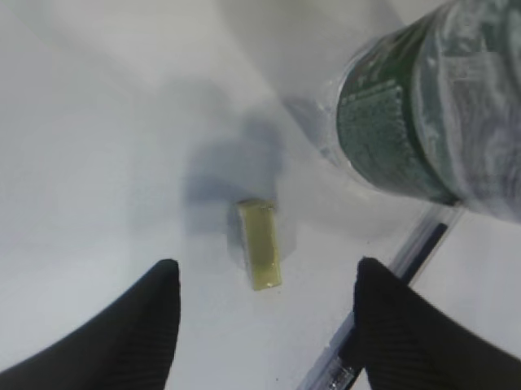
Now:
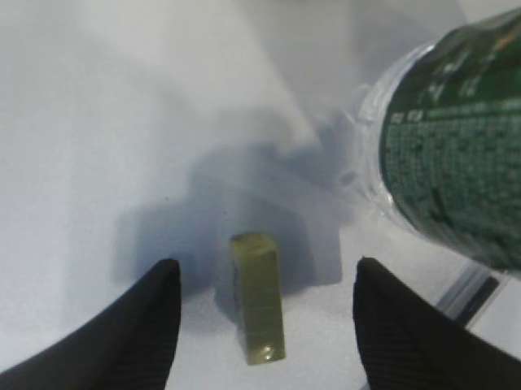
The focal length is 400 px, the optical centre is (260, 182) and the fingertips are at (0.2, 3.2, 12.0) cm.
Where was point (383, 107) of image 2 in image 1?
[338, 95]
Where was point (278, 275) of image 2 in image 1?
[272, 223]
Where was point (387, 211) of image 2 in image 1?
[352, 175]
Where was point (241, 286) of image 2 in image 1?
[246, 235]
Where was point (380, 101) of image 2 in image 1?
[336, 92]
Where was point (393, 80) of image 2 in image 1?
[344, 76]
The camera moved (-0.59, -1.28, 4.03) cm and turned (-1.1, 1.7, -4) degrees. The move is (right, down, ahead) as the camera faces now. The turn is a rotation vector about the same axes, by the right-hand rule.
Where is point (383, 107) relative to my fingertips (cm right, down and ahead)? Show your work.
Same point in image 1: (338, 95)
Lens distortion: small
Corrected for the turn = (338, 95) rotated by (1.1, -1.7, 4) degrees = (332, 93)
Shift in x = 332 − 383 = -51 px
Pixels from centre = 332 − 260 = 72 px
Depth = (focal length × move right − pixels from centre × move ahead) ÷ shift = (400 × (-0.59) − 72 × 4.03) ÷ (-51) = (-236 − 290.16) ÷ (-51) = -526.16 ÷ (-51) = 10.3 cm
Right of the camera = (x − centre x) × depth ÷ focal length = (383 − 260) × 10.3 ÷ 400 = 3.2 cm
Down from the camera = (y − centre y) × depth ÷ focal length = (107 − 182) × 10.3 ÷ 400 = -1.9 cm
Offset = (right, down, depth) − fingertips = (3.2, -1.9, 10.3) − (0.2, 3.2, 12.0) = (3.0, -5.1, -1.7) cm
Between the fingers? no
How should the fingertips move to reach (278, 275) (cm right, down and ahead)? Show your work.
Same point in image 1: (272, 223)
Lens distortion: small
Corrected for the turn = (272, 223) rotated by (1.1, -1.7, 4) degrees = (258, 216)
Shift in y = 216 − 275 = -59 px
Pixels from centre = 216 − 182 = 34 px
Depth = (focal length × move down − pixels from centre × move ahead) ÷ shift = (400 × (-1.28) − 34 × 4.03) ÷ (-59) = (-512 − 137.02) ÷ (-59) = -649.02 ÷ (-59) = 11.0 cm
Right of the camera = (x − centre x) × depth ÷ focal length = (278 − 260) × 11.0 ÷ 400 = 0.5 cm
Down from the camera = (y − centre y) × depth ÷ focal length = (275 − 182) × 11.0 ÷ 400 = 2.6 cm
Offset = (right, down, depth) − fingertips = (0.5, 2.6, 11.0) − (0.2, 3.2, 12.0) = (0.3, -0.6, -1.0) cm
Between the fingers? yes
